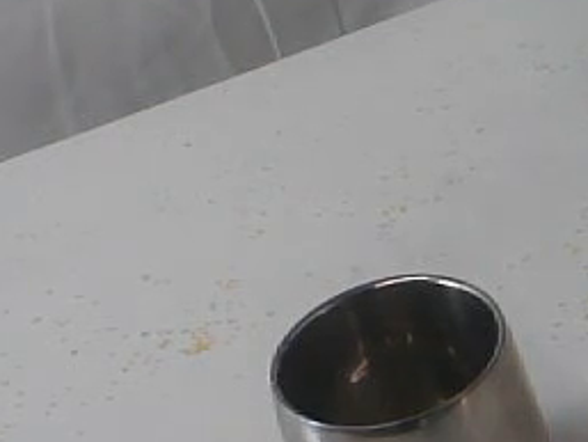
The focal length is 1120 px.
**For this image, is the spot at (314,291) less than 30 centimeters away from the camera? Write 1 for yes and 0 for no.**
0

**Determine whether the spot at (177,259) is positioned farther from the camera than the small steel cup at (415,431). Write 1 for yes and 0 for no.**
1

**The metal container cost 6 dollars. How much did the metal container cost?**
6 dollars

**How far does the spot at (277,333) lie from the point of view of this shot in centimetres? Roughly is fine.**
46 centimeters.

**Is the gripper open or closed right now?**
No gripper fingers are visible in this photo, so I can't tell.

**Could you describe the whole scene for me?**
A shiny metal cup-like container stands near the bottom edge of the view, on a pale surface dotted with small yellowish-brown specks. Behind the surface, at the top left, there is a grey backdrop with some creases or streaks.

**Work out how far the spot at (133,303) is from the camera's viewpoint. Give it in centimetres. Roughly is fine.**
52 centimeters.

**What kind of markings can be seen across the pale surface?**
Scattered small yellowish-brown specks

